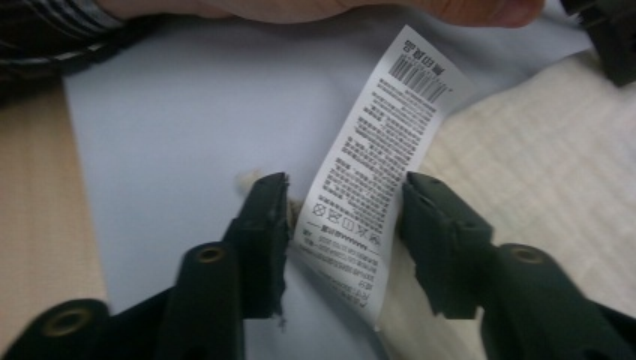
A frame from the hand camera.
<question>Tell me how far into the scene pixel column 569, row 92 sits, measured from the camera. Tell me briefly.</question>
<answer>13.3 centimeters, roughly.</answer>
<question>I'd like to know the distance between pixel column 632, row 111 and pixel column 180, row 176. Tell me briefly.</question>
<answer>Close to 18.0 centimeters.</answer>
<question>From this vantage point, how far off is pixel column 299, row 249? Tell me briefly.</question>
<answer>Estimated at 11.2 centimeters.</answer>
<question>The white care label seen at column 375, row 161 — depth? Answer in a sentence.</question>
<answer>The white care label seen at column 375, row 161 sits about 12.3 centimeters away.</answer>
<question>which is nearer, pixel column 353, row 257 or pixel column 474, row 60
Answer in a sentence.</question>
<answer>The closer one is pixel column 353, row 257.</answer>
